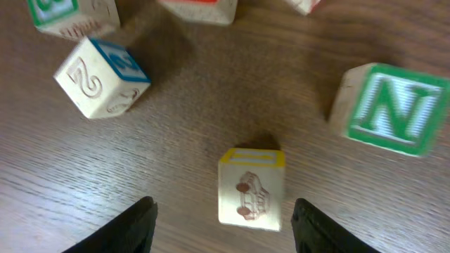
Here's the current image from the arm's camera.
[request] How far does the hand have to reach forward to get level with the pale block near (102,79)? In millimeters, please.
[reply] 42
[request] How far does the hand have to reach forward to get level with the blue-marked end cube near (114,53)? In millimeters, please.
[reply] 57
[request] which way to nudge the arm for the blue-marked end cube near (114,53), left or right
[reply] left
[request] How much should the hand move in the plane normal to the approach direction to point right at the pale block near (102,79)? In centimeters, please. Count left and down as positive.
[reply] (6.1, -4.5)
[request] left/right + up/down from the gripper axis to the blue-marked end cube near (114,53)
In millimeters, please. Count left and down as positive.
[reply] (59, -56)
